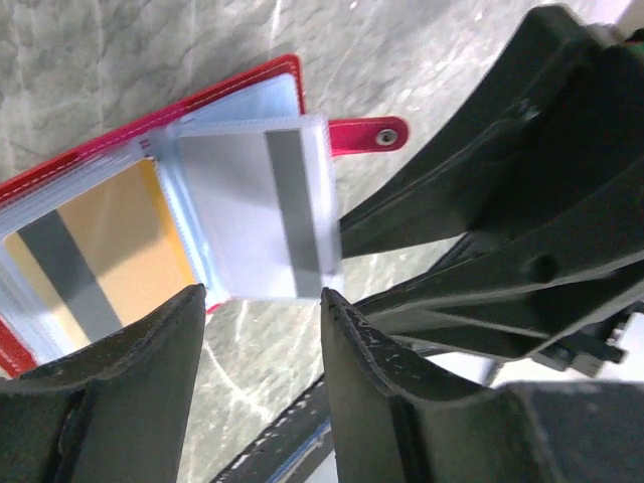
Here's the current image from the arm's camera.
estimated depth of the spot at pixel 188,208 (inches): 6.7
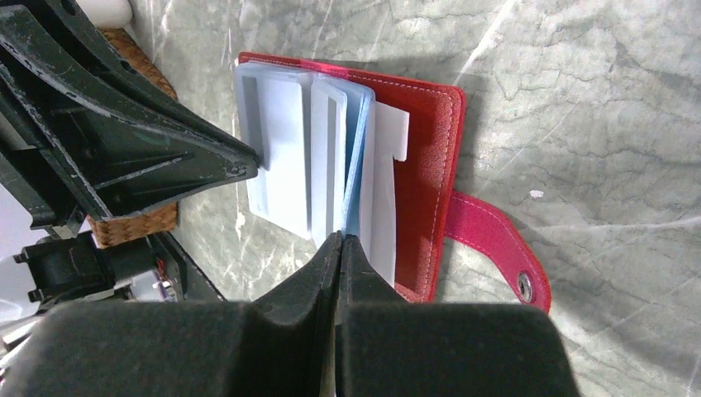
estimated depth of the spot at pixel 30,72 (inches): 5.6
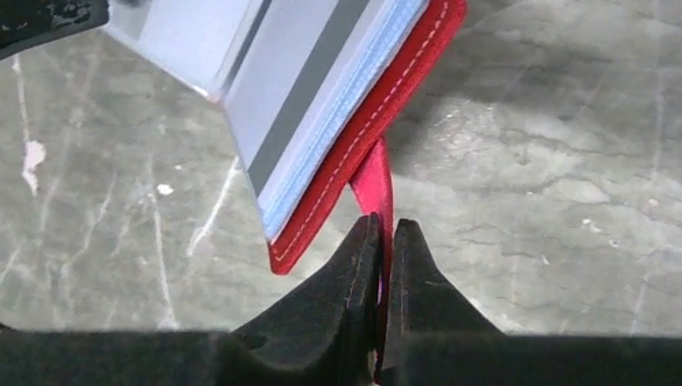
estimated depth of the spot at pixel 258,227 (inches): 10.1
